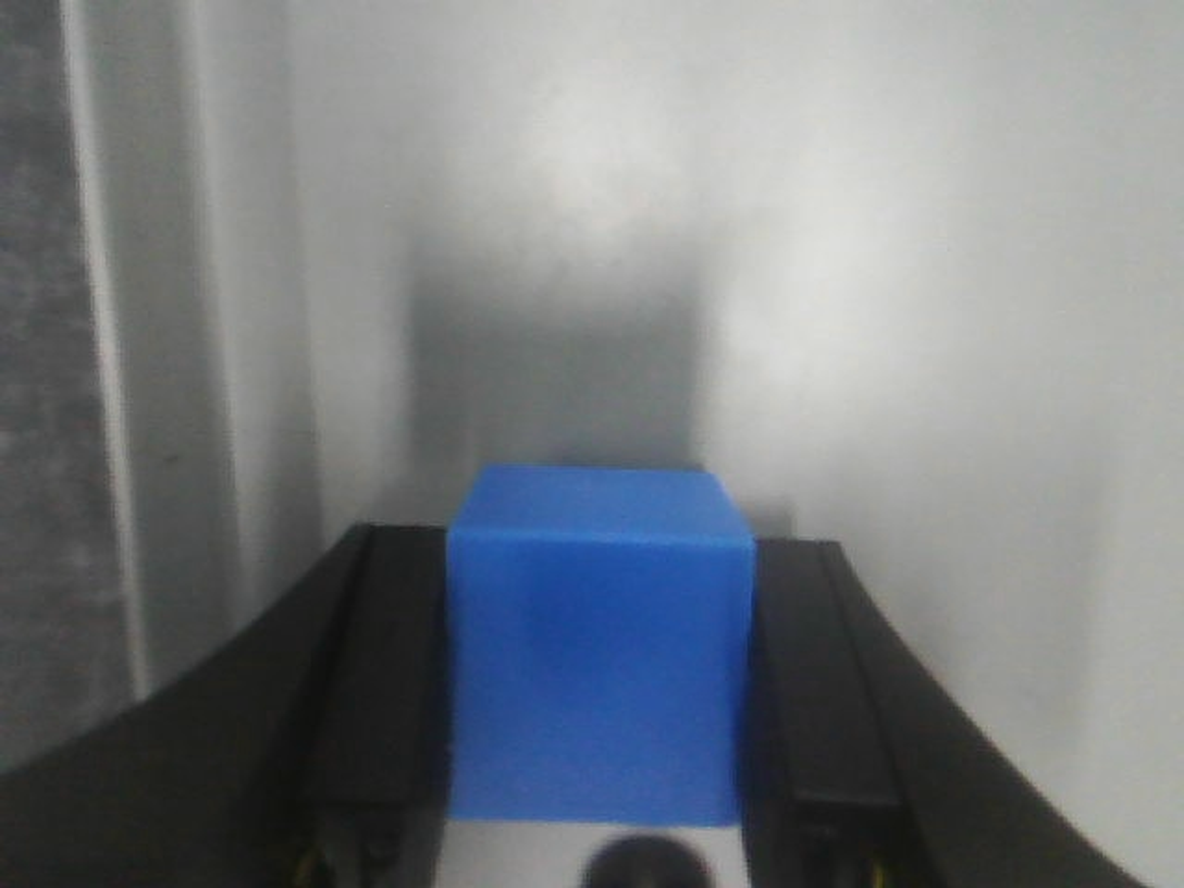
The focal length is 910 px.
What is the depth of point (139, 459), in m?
0.131
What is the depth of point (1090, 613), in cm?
14.5
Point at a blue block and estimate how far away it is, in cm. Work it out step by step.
Position in the image: (602, 581)
Edge pixels: (450, 641), (746, 650)
Apparent size = sqrt((746 - 450)^2 + (650 - 641)^2) = 296 px
True size ≈ 3.2 cm
Depth = focal length * true size / apparent size = 910 * 3.2 / 296 = 9.8 cm
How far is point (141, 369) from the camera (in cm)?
13.1
